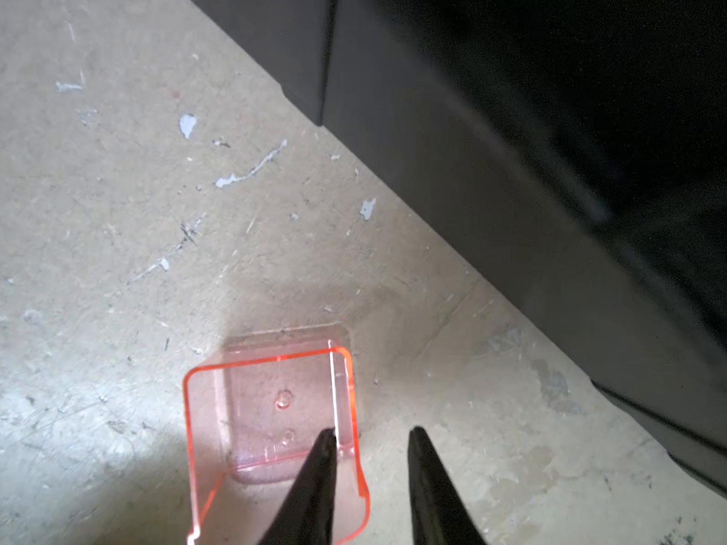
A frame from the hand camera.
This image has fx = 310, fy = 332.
required lateral move for the pink tray located at (266,416) = left
the pink tray located at (266,416) forward offset from the jaw tips along the tool axis (centimeters) = 2.4
